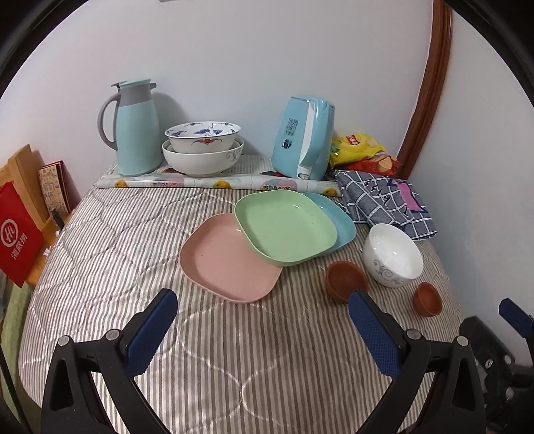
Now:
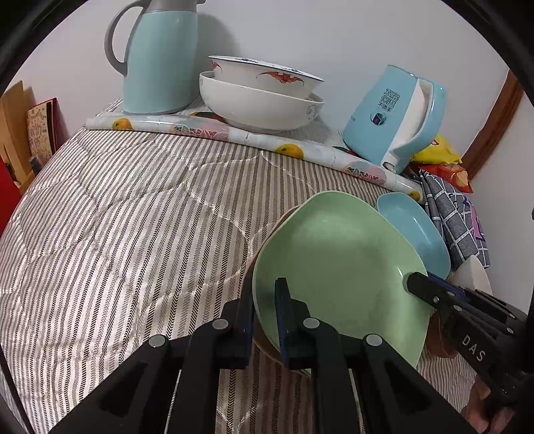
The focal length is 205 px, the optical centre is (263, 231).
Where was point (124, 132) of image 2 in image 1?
[123, 189]
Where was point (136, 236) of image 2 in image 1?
[137, 243]
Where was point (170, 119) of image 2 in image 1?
[150, 177]
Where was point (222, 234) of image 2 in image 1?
[179, 236]
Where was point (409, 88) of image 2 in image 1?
[304, 112]
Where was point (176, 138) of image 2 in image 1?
[155, 189]
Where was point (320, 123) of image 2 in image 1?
[257, 155]
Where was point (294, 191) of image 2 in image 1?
[222, 209]
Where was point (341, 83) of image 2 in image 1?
[266, 120]
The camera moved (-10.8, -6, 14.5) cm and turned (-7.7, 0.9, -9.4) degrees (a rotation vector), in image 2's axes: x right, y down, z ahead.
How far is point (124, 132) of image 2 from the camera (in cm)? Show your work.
Match in image 1: (123, 189)
Lens distortion: too large to triangulate
Depth by eye: about 22.2 cm
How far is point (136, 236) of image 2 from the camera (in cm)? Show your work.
Match in image 1: (137, 243)
Lens distortion: too large to triangulate
Depth by eye: about 15.1 cm
